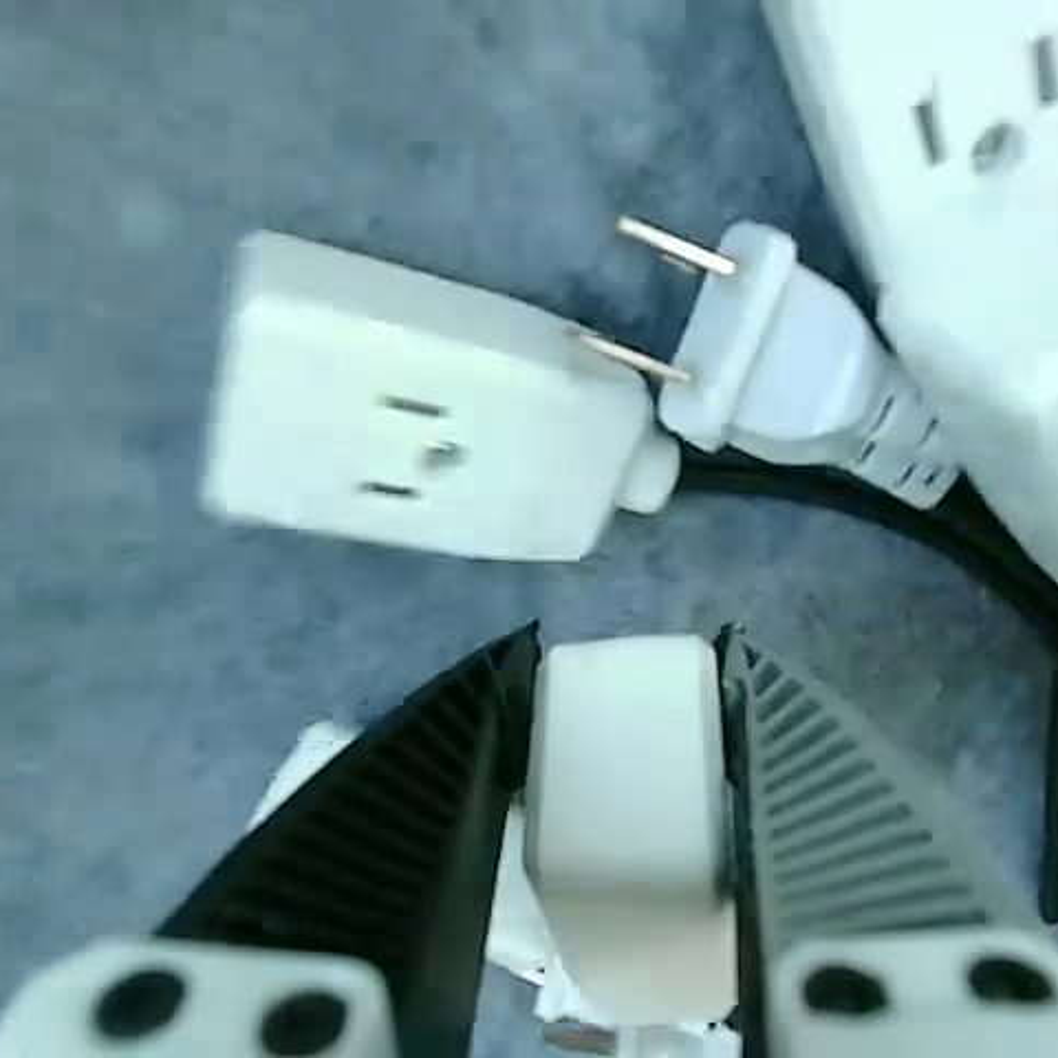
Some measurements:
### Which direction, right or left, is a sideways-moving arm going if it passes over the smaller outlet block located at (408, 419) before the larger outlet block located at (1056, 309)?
Right.

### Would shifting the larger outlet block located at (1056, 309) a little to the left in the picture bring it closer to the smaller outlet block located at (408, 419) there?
Yes.

